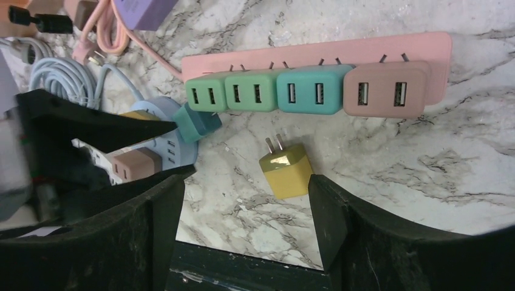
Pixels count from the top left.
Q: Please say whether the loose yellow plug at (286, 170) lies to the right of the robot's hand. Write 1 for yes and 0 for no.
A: 1
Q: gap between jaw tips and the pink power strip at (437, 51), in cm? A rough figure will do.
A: 13 centimetres
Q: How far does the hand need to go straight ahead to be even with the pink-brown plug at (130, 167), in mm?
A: 105 millimetres
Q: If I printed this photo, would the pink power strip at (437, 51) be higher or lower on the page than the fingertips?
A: higher
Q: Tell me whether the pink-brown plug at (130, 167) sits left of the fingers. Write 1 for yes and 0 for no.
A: 1
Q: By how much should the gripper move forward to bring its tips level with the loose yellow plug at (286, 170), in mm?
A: 56 millimetres
